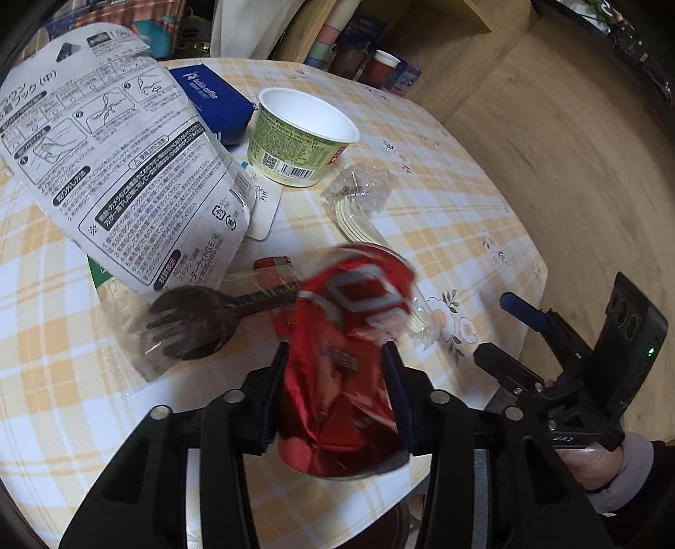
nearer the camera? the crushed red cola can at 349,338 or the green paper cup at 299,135 The crushed red cola can.
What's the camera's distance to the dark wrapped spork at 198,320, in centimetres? Looks like 9.1cm.
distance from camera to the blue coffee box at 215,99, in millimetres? I'd estimate 142mm.
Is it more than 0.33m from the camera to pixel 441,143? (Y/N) Y
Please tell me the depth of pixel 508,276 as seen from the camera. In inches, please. Estimated at 11.8in.
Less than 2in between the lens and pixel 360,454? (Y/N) N
